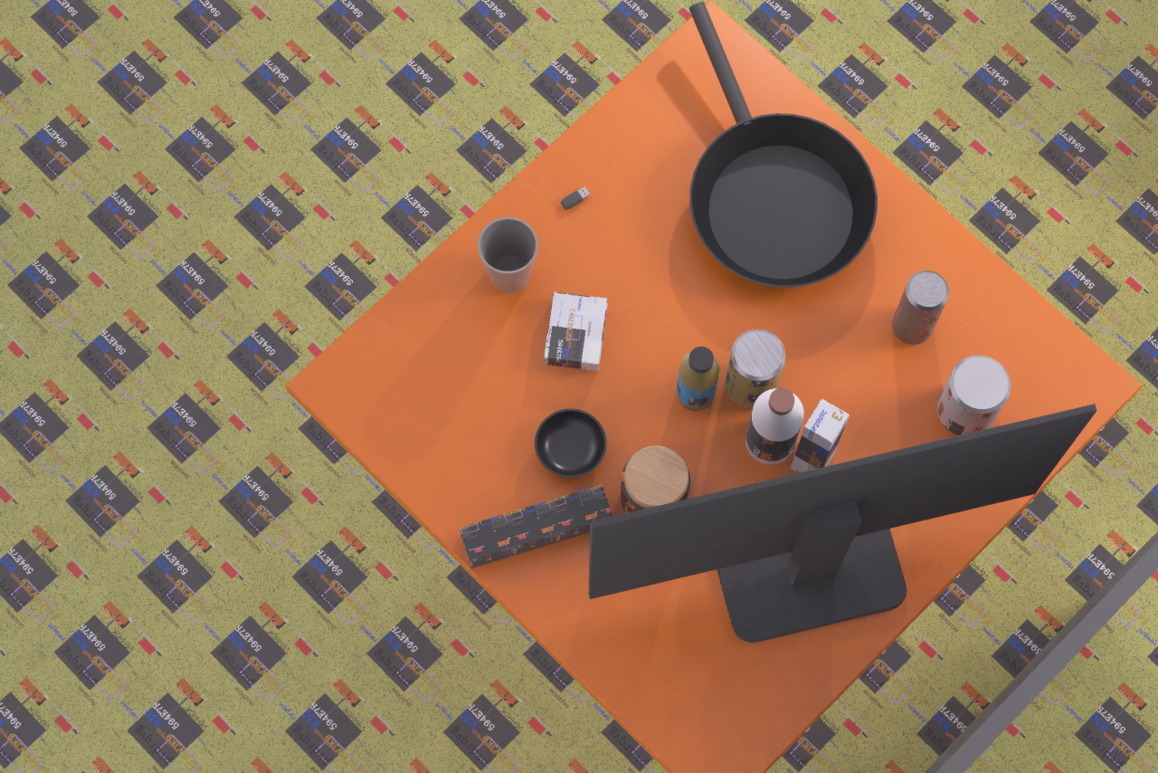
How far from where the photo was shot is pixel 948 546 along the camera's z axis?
2805mm

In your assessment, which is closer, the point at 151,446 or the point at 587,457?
the point at 587,457

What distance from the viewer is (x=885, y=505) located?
259.7 cm

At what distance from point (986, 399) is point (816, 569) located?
11.55 inches

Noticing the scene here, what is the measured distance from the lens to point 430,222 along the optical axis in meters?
3.824

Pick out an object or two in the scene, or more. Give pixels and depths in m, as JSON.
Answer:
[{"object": "can", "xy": [973, 395], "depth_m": 2.749}, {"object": "monitor", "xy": [816, 523], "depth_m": 2.524}]

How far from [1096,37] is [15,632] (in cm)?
207.4

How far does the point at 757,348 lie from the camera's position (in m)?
2.754

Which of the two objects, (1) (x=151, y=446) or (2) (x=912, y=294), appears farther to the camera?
(1) (x=151, y=446)

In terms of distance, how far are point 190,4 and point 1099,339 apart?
165.5cm

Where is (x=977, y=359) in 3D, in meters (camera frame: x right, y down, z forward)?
(0.484, -0.032, 2.763)

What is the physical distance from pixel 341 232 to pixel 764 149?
1.070 meters

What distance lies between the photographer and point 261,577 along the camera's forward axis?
363.6 cm

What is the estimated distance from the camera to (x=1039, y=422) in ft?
7.895

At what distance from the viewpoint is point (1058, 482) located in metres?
3.689

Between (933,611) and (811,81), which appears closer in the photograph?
(933,611)

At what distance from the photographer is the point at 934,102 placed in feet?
12.779

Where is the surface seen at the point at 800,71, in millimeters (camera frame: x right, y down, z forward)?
(381, -541, 3912)
